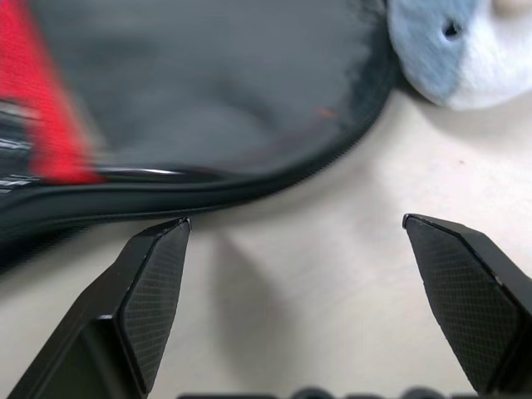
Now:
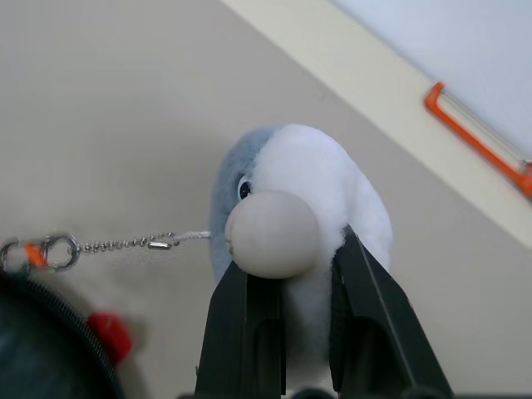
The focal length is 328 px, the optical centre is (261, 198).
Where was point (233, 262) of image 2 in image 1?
on the gripper
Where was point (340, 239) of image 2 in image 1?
moved
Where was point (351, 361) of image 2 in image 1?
on the gripper
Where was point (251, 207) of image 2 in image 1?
moved
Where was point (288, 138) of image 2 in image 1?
moved
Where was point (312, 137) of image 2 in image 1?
moved
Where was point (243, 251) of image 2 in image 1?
moved
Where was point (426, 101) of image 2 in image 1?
out of view
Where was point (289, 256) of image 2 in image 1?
out of view
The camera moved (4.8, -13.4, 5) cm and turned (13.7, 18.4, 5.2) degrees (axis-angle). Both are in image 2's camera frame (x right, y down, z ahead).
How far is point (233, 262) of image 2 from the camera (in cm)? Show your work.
In image 1: it moves with the camera, so can't triangulate
Depth by eye ≈ 7.4 cm
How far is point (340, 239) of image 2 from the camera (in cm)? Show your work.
In image 1: it moved, so can't triangulate
Depth by eye ≈ 7.5 cm
